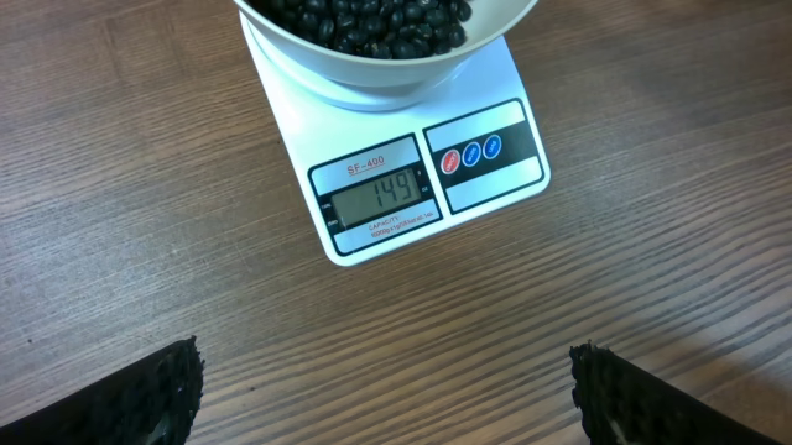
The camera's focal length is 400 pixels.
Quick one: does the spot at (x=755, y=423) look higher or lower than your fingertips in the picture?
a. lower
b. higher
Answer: a
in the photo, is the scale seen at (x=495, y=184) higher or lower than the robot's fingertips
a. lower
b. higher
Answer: b
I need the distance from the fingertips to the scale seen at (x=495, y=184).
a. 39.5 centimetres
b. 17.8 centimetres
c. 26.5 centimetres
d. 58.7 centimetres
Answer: b
